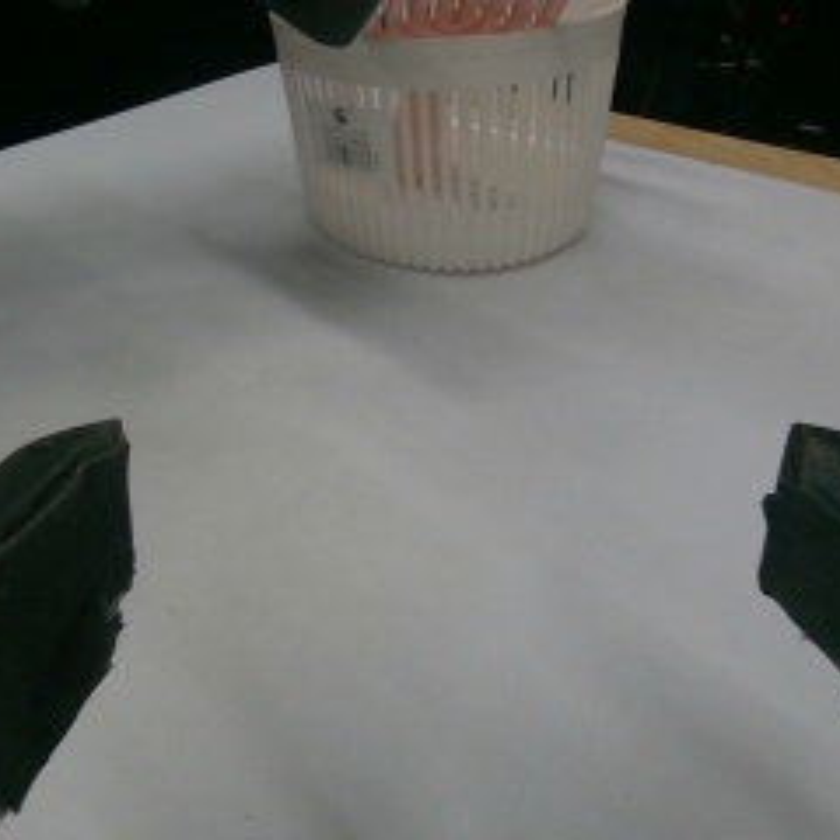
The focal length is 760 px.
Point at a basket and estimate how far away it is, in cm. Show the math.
Position in the image: (453, 148)
Edge pixels: (295, 136), (603, 136)
Size in the image = 603 - 295 = 308 px
Actual size ≈ 13.6 cm
Distance from the camera = focal length × actual size / size in the image = 760 × 13.6 / 308 = 33.6 cm
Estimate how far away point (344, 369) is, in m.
0.296
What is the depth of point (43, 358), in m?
0.319
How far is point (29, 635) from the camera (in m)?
0.070
